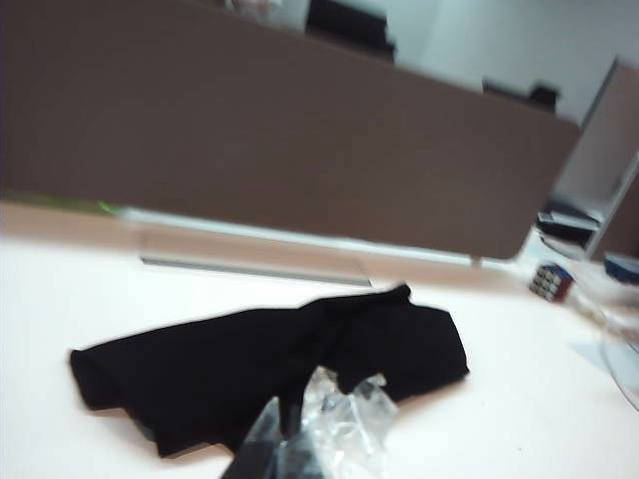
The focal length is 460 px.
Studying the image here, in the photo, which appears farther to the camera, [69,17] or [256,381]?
[69,17]

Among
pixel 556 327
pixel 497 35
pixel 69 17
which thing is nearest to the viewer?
pixel 69 17

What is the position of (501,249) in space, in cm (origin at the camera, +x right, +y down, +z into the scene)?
(40.6, 2.1, 101.2)

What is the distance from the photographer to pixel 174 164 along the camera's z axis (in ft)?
2.460

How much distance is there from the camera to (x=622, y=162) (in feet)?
3.826

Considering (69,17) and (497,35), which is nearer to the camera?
(69,17)

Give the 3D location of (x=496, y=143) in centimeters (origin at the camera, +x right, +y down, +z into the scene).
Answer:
(33.7, -18.3, 86.7)

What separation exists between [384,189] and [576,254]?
79.0cm

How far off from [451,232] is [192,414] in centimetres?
68.6

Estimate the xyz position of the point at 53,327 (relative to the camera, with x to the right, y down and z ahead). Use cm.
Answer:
(-28.2, 9.4, 49.4)

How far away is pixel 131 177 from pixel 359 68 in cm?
40.7

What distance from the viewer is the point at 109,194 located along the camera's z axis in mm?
752

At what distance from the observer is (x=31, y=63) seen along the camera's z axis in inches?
24.84

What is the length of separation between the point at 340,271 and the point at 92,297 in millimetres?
400

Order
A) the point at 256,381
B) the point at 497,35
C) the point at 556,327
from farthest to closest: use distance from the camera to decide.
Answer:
the point at 497,35 > the point at 556,327 > the point at 256,381

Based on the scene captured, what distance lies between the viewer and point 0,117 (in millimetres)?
657

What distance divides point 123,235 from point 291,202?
28.6 cm

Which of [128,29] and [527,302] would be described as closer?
[128,29]

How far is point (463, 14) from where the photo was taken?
9.700 ft

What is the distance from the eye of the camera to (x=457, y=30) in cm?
299.5

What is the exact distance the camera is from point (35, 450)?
0.368 metres

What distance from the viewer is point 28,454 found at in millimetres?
363

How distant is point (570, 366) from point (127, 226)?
2.439ft
